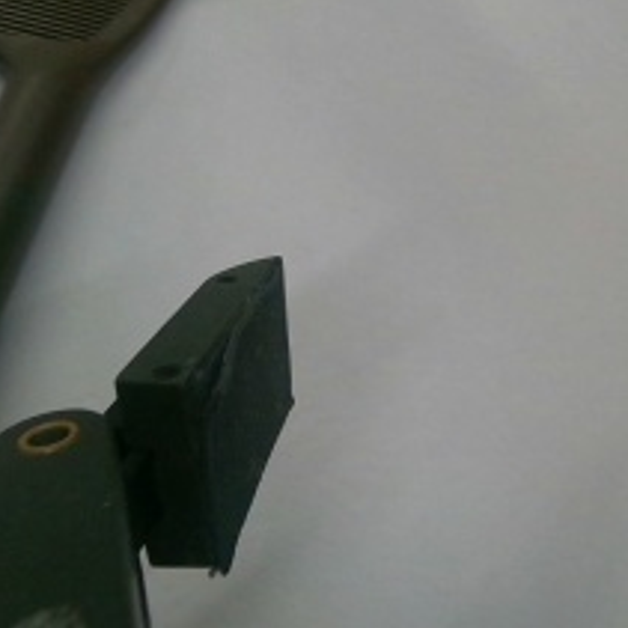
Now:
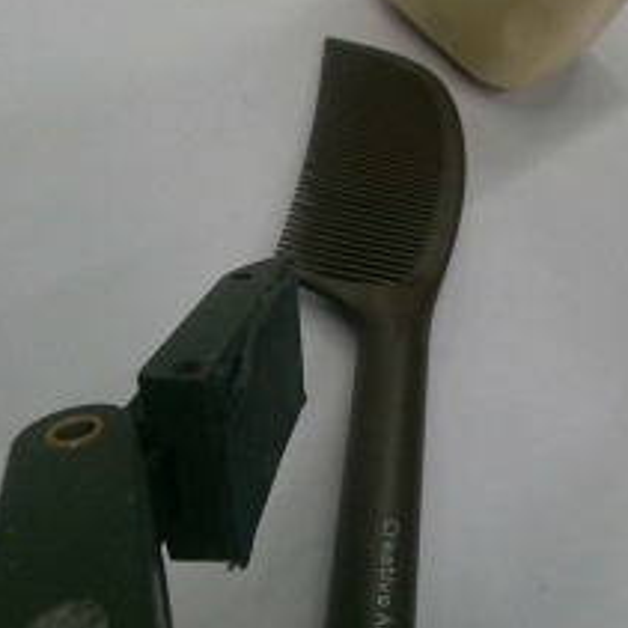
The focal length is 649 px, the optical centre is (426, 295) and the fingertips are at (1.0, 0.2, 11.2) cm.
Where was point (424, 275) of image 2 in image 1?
[105, 39]
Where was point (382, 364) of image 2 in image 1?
[21, 103]
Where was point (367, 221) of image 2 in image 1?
out of view
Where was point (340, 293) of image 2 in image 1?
out of view
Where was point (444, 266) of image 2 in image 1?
[135, 38]
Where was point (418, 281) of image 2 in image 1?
[96, 42]
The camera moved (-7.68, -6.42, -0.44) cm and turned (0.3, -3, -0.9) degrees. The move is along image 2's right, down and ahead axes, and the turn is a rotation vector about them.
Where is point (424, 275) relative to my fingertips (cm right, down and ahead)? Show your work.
In image 1: (105, 39)
Lens distortion: small
Corrected for the turn = (105, 39) rotated by (-0.3, 3, 0.9) degrees = (151, 44)
Disparity in x = 151 - 424 = -273 px
Pixels from centre = 151 - 426 = -275 px
Depth = (focal length * move right - pixels from centre * move ahead) / disparity = (649 * (-7.68) - (-275) * (-0.44)) / (-273) = (-4984.32 - 121) / (-273) = -5105.32 / (-273) = 18.7 cm
Right of the camera = (x - centre x) * depth / focal length = (424 - 426) * 18.7 / 649 = -0.1 cm
Down from the camera = (y - centre y) * depth / focal length = (275 - 295) * 18.7 / 649 = -0.6 cm
Offset = (right, down, depth) - fingertips = (-0.1, -0.6, 18.7) - (1.0, 0.2, 11.2) = (-1.1, -0.8, 7.5) cm
Between the fingers? no
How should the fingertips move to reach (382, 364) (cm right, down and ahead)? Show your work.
In image 1: (21, 103)
Lens distortion: small
Corrected for the turn = (21, 103) rotated by (-0.3, 3, 0.9) degrees = (70, 107)
Disparity in x = 70 - 382 = -312 px
Pixels from centre = 70 - 426 = -356 px
Depth = (focal length * move right - pixels from centre * move ahead) / disparity = (649 * (-7.68) - (-356) * (-0.44)) / (-312) = (-4984.32 - 156.64) / (-312) = -5140.96 / (-312) = 16.5 cm
Right of the camera = (x - centre x) * depth / focal length = (382 - 426) * 16.5 / 649 = -1.1 cm
Down from the camera = (y - centre y) * depth / focal length = (364 - 295) * 16.5 / 649 = 1.8 cm
Offset = (right, down, depth) - fingertips = (-1.1, 1.8, 16.5) - (1.0, 0.2, 11.2) = (-2.1, 1.6, 5.3) cm
Between the fingers? no
